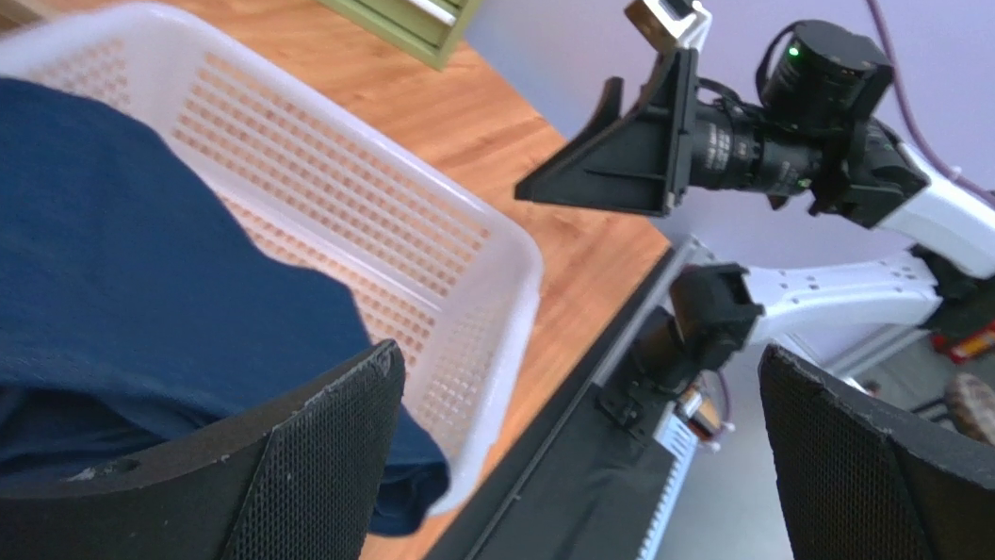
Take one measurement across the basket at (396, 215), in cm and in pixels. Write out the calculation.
True size ≈ 37.2 cm
Edge pixels: (96, 10), (510, 402)
Apparent size = √((510 − 96)² + (402 − 10)²) = 570 px
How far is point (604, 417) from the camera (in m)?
0.59
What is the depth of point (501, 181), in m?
0.73
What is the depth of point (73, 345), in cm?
19.5
